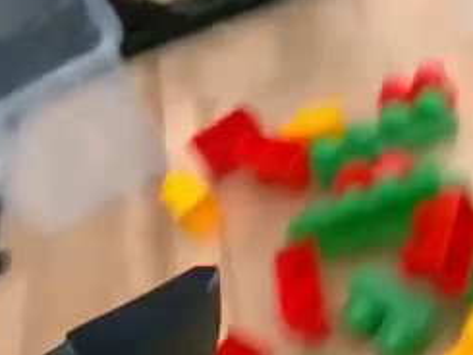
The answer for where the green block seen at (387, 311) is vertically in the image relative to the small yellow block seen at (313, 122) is down.
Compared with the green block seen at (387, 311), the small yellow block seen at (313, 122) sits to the left in the photo.
